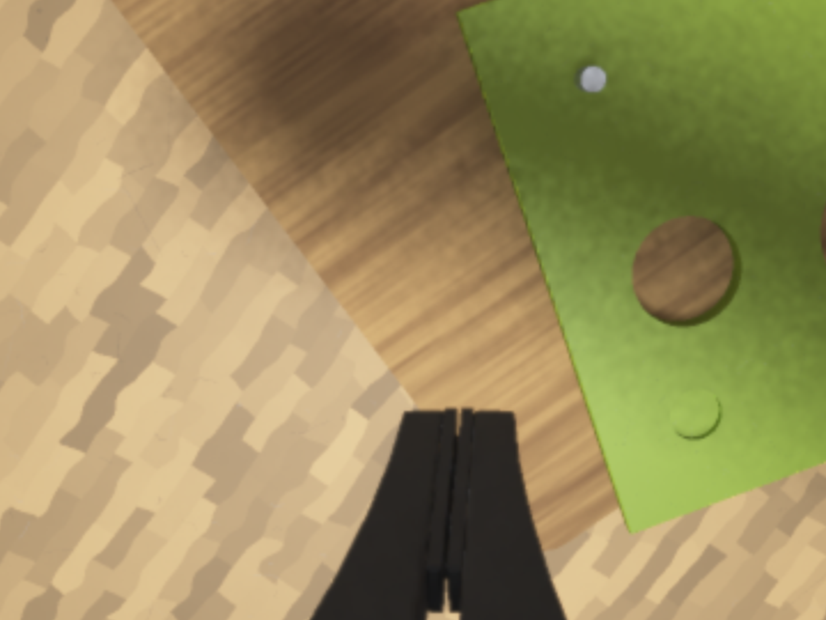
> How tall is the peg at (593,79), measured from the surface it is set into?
1 cm
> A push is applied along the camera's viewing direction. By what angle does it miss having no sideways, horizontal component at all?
14°
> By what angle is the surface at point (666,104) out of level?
0°
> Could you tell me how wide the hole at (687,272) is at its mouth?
4 cm
